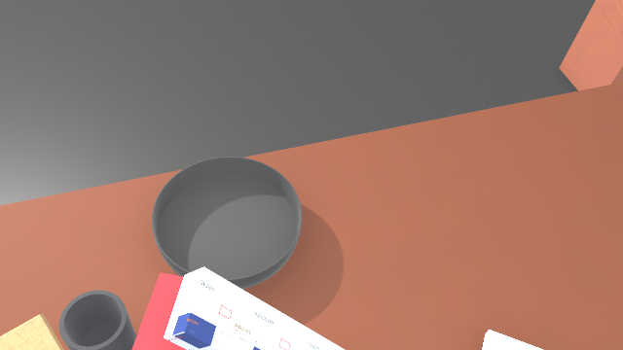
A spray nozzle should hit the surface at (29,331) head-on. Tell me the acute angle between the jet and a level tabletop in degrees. ~60 deg.
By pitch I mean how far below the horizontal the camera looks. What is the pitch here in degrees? ~52 deg.
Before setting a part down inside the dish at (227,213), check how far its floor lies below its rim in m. ~0.024 meters.
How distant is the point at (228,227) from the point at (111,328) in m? ~0.136 meters.
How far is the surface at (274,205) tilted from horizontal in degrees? ~0 deg.
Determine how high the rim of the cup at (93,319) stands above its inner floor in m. ~0.051 meters.
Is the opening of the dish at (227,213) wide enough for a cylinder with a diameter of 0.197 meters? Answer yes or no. No.
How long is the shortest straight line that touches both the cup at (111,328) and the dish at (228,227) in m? ~0.056 meters.
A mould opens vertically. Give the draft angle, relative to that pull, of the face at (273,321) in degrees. ~49 deg.
